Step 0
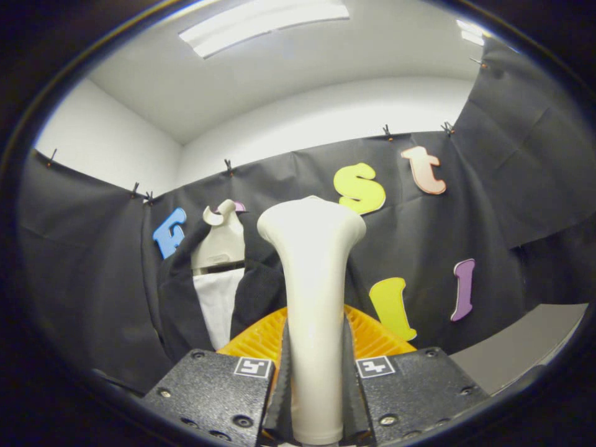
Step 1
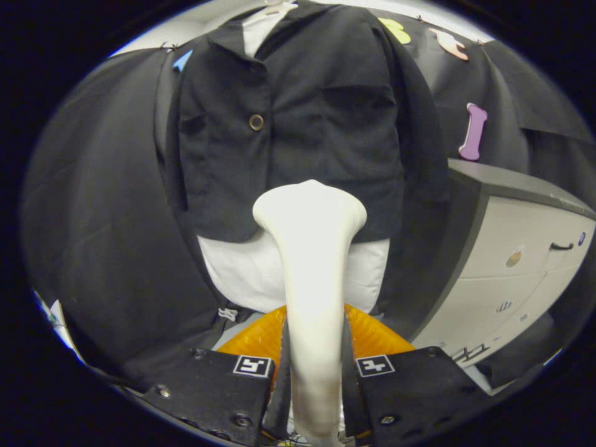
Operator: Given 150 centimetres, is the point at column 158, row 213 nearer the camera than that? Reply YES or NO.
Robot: YES
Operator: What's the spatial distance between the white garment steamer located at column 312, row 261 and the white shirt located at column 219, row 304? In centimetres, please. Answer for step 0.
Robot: 23.3 centimetres
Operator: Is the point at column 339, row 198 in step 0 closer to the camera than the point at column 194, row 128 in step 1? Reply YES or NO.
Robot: NO
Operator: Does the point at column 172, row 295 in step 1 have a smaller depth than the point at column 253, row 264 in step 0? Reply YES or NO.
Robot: NO
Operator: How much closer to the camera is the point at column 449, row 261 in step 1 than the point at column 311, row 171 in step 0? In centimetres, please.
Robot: 59.2 centimetres
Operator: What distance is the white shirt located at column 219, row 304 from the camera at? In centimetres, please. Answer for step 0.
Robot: 27.1 centimetres
